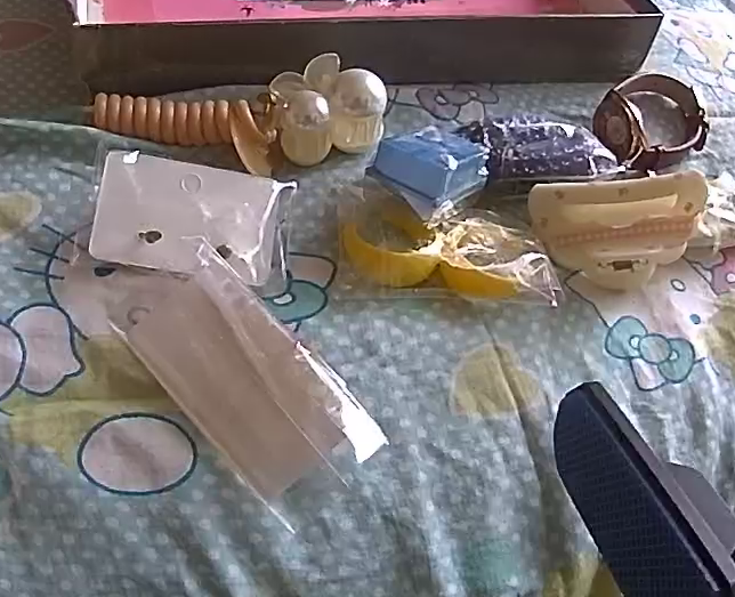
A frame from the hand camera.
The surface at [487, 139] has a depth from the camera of 11.0 in.
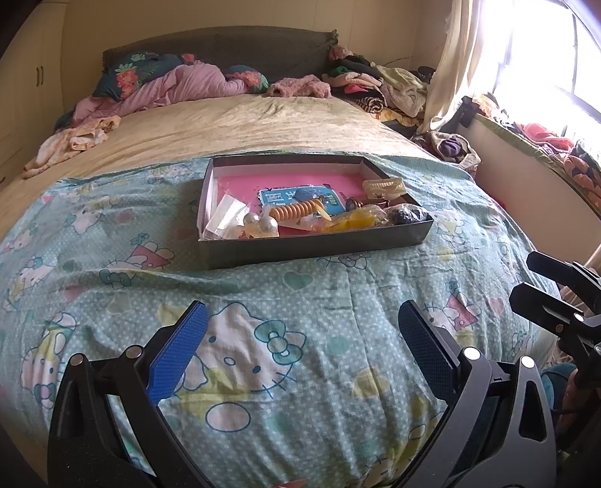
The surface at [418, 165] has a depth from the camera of 21.2 in.
